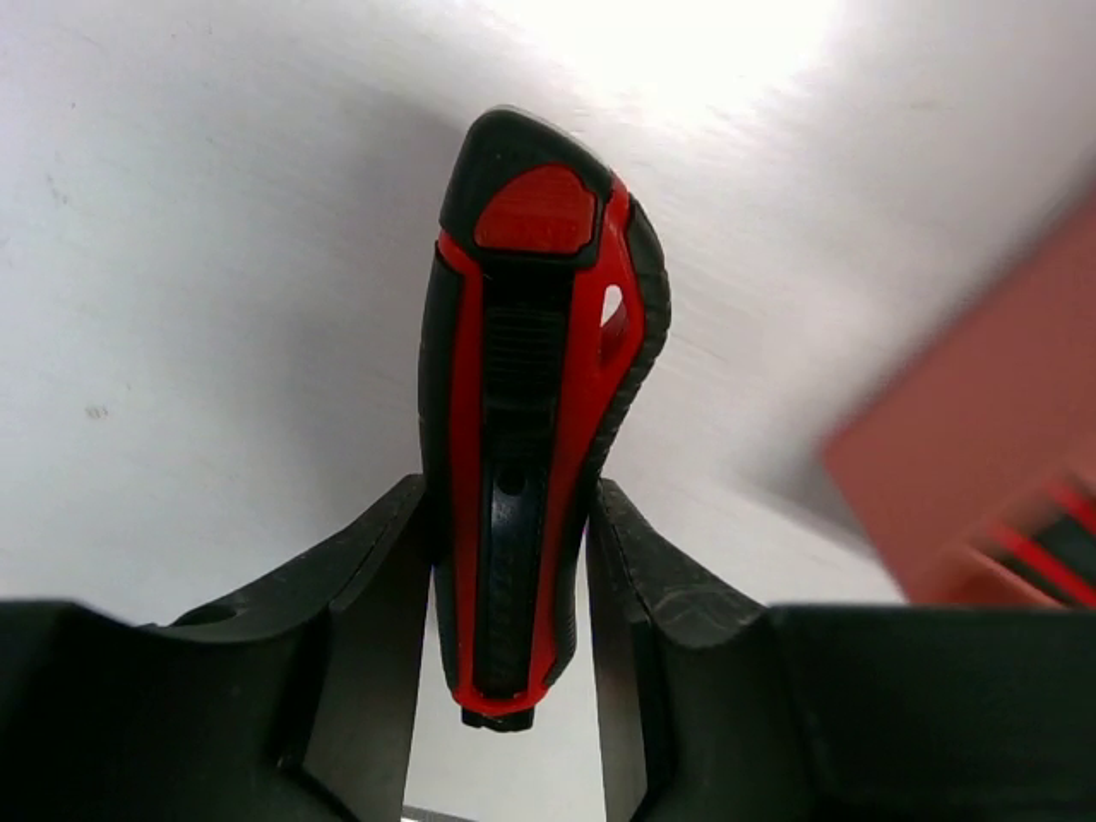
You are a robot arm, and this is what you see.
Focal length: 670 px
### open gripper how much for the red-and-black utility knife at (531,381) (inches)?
1.4 in

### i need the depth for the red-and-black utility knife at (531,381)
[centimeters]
11.2 cm

